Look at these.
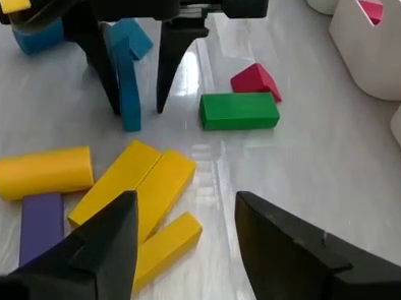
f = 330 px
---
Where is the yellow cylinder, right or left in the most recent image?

Left

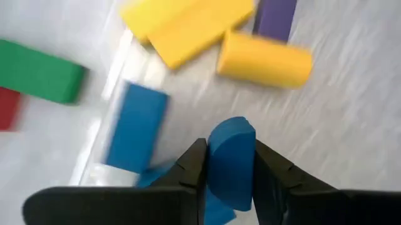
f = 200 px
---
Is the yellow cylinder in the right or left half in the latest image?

Right

